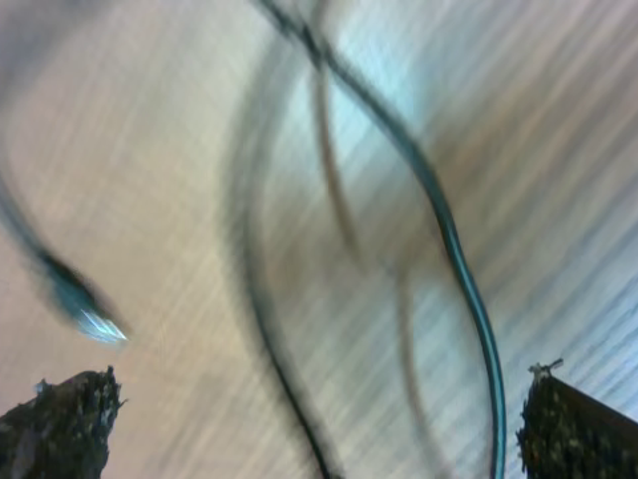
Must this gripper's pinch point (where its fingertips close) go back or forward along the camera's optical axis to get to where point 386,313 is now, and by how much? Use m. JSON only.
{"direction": "forward", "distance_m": 0.067}

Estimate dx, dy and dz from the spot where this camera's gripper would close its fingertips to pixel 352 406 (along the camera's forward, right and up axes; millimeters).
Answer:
(80, 13, -33)

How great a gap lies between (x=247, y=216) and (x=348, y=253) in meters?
0.042

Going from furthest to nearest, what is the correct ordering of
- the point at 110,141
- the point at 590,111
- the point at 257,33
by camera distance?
the point at 110,141 > the point at 257,33 > the point at 590,111

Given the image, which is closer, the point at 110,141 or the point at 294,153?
the point at 294,153

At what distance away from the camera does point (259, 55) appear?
152mm

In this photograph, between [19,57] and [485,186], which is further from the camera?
[19,57]

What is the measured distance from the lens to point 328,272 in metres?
0.164

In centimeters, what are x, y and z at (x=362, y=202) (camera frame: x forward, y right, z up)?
(15.4, 1.5, 1.3)

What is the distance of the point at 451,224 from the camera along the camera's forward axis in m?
0.147

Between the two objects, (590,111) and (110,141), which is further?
(110,141)

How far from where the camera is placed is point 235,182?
0.546 feet

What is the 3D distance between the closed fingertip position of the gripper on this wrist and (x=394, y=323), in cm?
7.2

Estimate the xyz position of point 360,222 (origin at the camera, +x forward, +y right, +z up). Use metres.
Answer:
(0.156, 0.015, 0.006)

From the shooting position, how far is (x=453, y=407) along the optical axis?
6.40 inches

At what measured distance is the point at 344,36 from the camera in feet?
0.467

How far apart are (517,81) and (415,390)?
115 millimetres

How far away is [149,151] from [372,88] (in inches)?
3.65

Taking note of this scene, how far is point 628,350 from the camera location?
140 mm

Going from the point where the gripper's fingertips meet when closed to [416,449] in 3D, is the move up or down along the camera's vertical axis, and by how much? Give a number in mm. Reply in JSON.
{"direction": "down", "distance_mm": 49}

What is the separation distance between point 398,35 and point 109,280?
0.518 ft

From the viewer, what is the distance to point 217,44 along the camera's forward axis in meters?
0.155

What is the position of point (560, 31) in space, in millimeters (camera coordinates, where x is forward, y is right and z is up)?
(125, 71, 61)

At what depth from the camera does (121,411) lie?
21.4 centimetres

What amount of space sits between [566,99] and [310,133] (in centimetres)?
8.2

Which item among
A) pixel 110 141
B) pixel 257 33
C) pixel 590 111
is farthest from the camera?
pixel 110 141

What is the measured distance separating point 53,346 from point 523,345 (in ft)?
0.709
